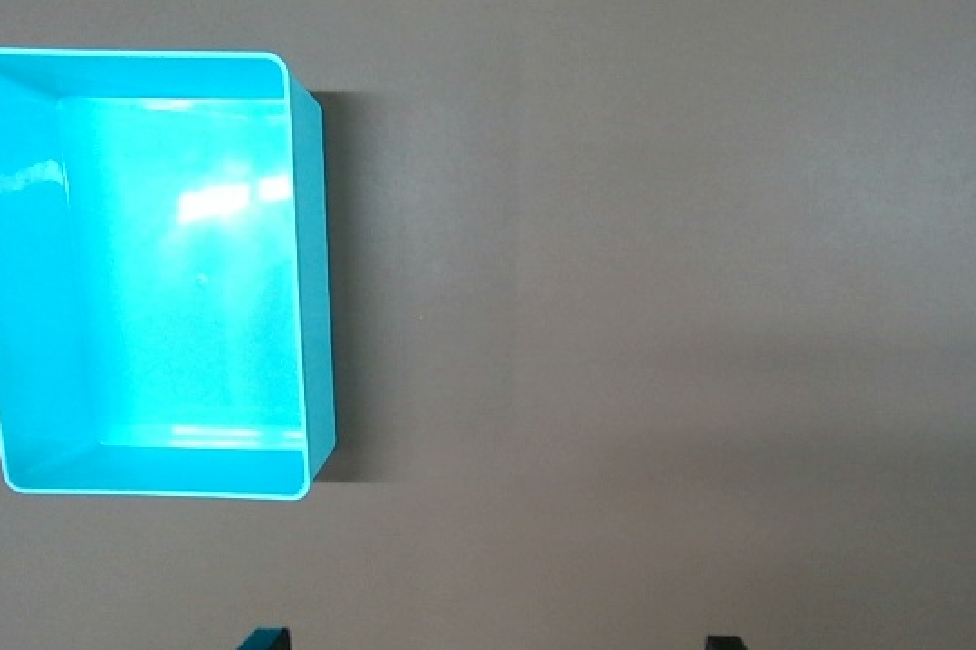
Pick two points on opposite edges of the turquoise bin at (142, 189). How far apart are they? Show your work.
True span: about 32.2 cm
Edges: (146, 51), (146, 493)
Span in pixels = 493 - 51 = 442 px
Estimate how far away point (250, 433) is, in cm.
62.6
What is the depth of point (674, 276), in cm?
59.8
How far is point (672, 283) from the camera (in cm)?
60.0
